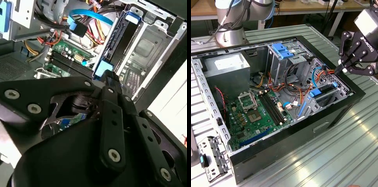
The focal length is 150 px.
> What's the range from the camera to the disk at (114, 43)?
222 millimeters
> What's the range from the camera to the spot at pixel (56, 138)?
70 millimeters
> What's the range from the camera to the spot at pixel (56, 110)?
100 millimeters
